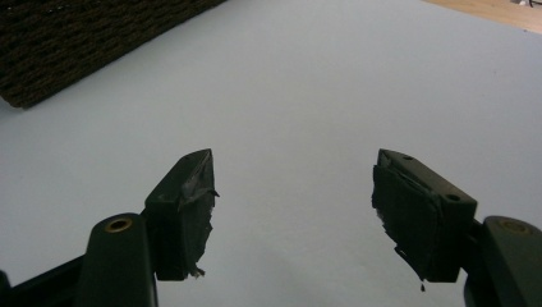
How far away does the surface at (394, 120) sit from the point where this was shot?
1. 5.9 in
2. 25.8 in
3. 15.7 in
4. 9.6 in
4
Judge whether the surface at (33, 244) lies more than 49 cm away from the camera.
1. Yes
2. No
2
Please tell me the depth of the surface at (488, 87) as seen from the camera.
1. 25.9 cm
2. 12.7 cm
1
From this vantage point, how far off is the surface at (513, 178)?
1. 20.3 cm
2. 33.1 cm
1
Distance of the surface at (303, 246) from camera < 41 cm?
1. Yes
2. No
1
